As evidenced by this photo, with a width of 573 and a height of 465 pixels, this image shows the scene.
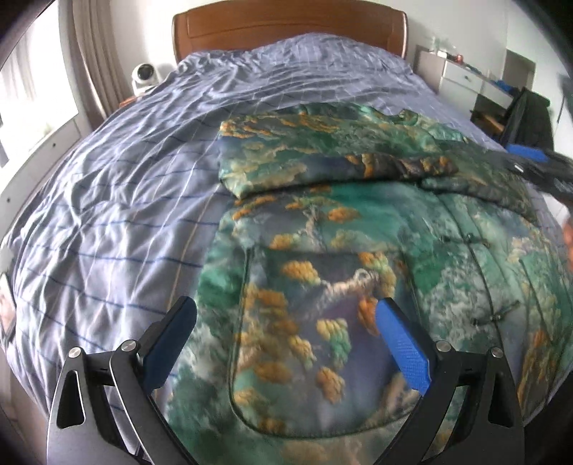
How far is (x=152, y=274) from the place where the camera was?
175mm

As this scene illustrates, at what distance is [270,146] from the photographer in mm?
279

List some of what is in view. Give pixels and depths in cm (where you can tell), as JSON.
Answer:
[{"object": "dark chair", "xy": [530, 118]}, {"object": "jacket", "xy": [322, 157], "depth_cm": 25.8}, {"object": "large green garment", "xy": [358, 257], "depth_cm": 16.0}, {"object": "blue checked cover", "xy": [125, 186], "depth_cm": 27.3}]

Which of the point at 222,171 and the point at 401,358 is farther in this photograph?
the point at 222,171

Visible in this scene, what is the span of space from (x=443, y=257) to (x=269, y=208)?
0.163m

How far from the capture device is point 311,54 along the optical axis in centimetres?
100.9

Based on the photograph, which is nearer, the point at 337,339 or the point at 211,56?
the point at 337,339

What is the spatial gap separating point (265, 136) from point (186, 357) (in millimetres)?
289

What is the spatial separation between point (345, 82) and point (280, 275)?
2.714ft

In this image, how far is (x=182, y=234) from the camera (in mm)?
203

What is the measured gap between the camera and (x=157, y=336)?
67mm

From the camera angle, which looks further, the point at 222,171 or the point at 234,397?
the point at 222,171

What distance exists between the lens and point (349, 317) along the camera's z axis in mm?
132

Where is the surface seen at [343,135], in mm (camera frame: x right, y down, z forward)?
(88, -155, 307)

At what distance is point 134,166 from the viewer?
30.9 cm

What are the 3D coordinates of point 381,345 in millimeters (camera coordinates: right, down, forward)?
(61, 69, 120)

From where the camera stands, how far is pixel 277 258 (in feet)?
0.532

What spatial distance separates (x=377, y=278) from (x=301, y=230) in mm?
72
